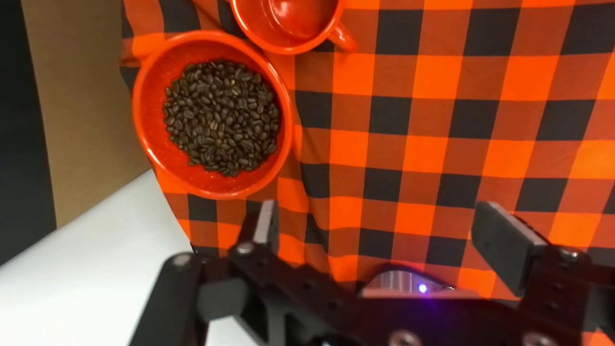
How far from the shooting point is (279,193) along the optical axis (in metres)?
0.432

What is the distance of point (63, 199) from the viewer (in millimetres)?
772

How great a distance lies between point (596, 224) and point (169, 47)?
46.6cm

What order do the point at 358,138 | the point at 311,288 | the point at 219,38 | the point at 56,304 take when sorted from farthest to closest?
1. the point at 56,304
2. the point at 358,138
3. the point at 219,38
4. the point at 311,288

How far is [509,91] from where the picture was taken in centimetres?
33.8

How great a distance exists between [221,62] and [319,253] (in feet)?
0.834

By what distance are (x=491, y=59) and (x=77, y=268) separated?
852 mm

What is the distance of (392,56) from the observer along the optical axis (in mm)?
347

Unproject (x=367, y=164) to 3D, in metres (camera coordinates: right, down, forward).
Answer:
(0.067, -0.010, 0.394)

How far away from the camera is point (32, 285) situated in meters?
0.731

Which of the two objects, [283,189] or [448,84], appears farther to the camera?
[283,189]

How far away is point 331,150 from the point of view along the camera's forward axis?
1.298 feet

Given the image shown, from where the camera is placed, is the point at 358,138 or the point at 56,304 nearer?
the point at 358,138

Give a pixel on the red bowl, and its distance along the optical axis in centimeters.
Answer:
[155,129], 37.5 centimeters

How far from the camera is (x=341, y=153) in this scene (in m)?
0.395

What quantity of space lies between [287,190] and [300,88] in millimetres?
124

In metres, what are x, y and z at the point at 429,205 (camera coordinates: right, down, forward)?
(0.137, 0.036, 0.397)

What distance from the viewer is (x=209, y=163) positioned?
0.391 meters
